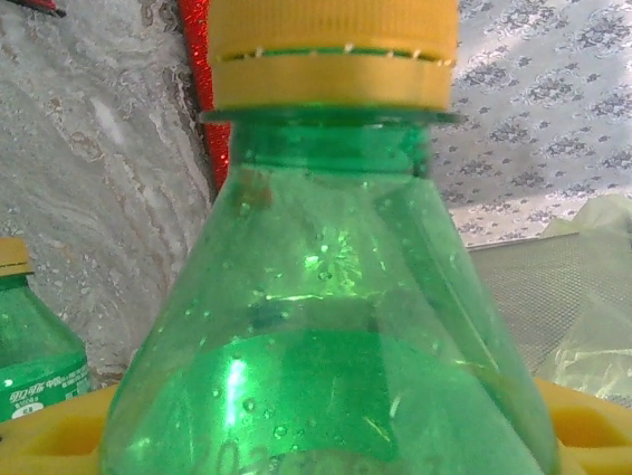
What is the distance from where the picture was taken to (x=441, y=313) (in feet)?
0.208

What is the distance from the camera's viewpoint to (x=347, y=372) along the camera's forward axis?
0.059m

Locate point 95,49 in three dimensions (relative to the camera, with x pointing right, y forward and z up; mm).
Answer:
(-149, 289, 126)

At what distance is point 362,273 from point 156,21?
34.7cm

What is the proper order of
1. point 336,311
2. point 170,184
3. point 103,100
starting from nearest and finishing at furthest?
point 336,311 < point 103,100 < point 170,184

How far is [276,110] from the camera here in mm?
69

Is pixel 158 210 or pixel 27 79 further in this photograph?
pixel 158 210

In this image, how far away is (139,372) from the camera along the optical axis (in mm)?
66

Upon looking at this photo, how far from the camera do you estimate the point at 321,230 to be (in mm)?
67

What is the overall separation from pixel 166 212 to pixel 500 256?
0.378 meters

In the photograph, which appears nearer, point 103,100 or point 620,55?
point 103,100

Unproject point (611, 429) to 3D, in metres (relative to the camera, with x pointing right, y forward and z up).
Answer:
(0.043, 0.064, -0.028)

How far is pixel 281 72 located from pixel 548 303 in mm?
436

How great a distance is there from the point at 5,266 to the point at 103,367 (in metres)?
0.099

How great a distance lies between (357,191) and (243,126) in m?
0.022

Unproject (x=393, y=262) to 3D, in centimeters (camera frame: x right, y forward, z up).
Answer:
(1.2, 6.6, -0.4)

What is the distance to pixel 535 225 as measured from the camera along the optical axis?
2.648 feet

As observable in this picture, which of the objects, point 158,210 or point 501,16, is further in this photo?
point 501,16

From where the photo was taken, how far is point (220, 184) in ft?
1.144

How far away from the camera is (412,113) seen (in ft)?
0.231

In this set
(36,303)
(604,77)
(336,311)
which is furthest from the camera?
(604,77)

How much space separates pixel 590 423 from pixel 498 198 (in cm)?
74.8

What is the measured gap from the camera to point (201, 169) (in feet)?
1.154
